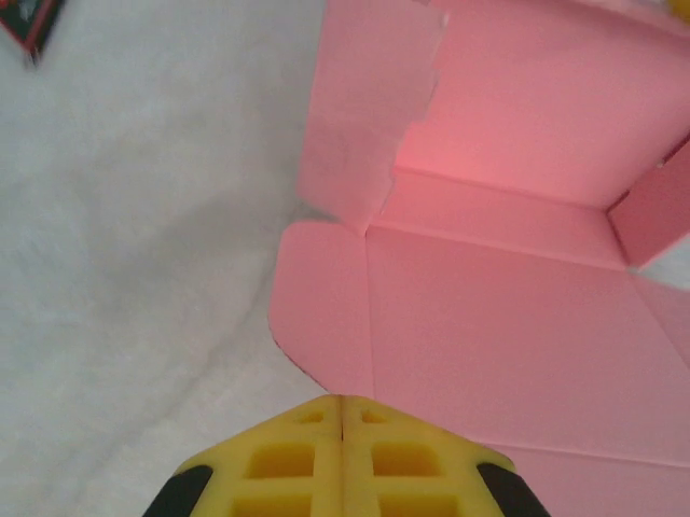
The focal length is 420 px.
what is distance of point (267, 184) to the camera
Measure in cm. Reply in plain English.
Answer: Around 23.4 cm.
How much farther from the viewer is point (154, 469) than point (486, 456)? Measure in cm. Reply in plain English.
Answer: 14.9 cm.
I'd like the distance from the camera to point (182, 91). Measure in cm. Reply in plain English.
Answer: It's about 23.7 cm away.
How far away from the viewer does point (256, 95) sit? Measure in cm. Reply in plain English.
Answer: About 23.9 cm.
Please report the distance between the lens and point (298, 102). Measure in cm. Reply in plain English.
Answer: 24.0 cm from the camera.
